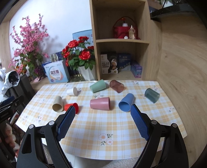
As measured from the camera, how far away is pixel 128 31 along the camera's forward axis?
1.933ft

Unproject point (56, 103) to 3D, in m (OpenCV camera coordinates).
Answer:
(-0.267, 0.105, 0.413)

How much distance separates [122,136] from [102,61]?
0.700 metres

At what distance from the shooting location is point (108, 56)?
2.532 feet

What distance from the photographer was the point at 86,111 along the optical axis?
17.44 inches

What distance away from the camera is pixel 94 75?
70.2cm

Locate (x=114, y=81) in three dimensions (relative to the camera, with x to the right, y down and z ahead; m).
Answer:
(0.091, -0.033, 0.580)

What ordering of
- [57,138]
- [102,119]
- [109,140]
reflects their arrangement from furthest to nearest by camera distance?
1. [102,119]
2. [109,140]
3. [57,138]

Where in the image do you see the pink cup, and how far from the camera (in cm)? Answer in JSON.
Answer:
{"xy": [100, 103], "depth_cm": 41.5}

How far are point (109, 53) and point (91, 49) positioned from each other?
0.224m

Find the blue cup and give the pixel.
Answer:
[126, 102]

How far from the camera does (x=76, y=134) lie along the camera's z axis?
32.2 cm

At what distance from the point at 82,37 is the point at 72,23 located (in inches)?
18.19

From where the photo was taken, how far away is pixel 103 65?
0.822 meters

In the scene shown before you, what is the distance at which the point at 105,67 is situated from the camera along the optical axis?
32.97 inches

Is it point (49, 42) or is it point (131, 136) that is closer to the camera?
point (131, 136)

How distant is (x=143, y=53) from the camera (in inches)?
24.25

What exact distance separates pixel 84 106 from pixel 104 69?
49.4 centimetres

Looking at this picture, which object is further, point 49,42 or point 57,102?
point 49,42
